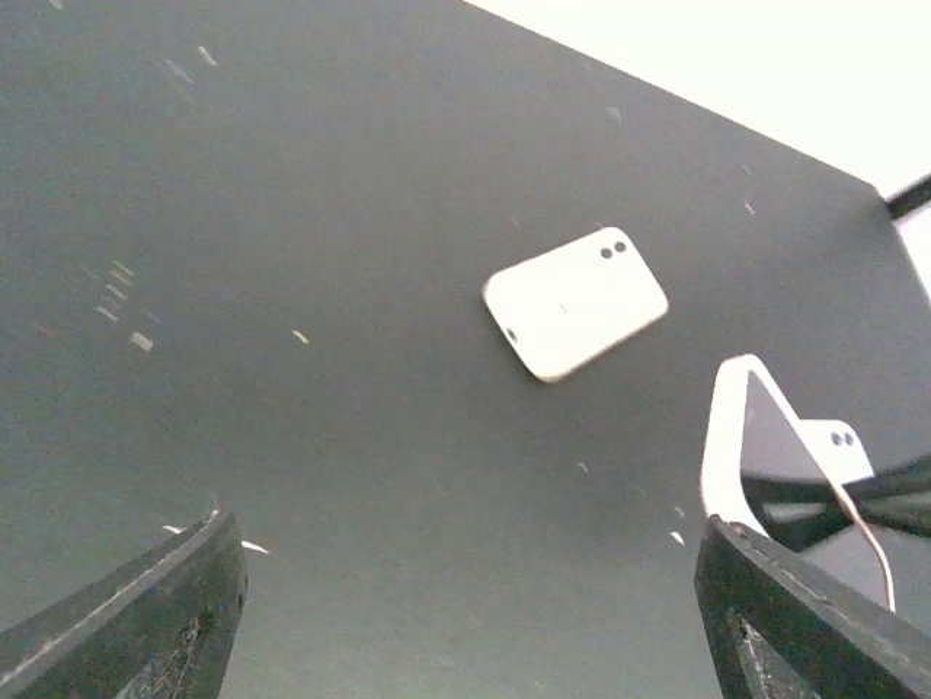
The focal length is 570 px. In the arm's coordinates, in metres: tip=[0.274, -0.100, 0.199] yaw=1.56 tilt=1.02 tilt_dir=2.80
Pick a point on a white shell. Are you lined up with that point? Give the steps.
White shell: pixel (575, 302)
Going straight down, the gripper lands at: (265, 615)
Offset right in the picture ~ 0.171 m
Offset up in the picture ~ 0.205 m
Picture right, in the arm's axes = (cos(yaw), sin(yaw)) = (cos(1.56), sin(1.56)) = (0.011, 1.000)
Picture up, in the arm's axes = (-sin(yaw), cos(yaw)) = (-1.000, 0.011)
Move = offset right * picture right + offset up * picture up = 0.171 * (0.011, 1.000) + 0.205 * (-1.000, 0.011) = (-0.203, 0.173) m
Goal = tip + move = (0.274, -0.100) + (-0.203, 0.173) = (0.071, 0.073) m
Distance to move = sqrt((-0.203)**2 + 0.173**2) = 0.267 m
Lined up (within 0.02 m)? 0.267 >= 0.02, so no
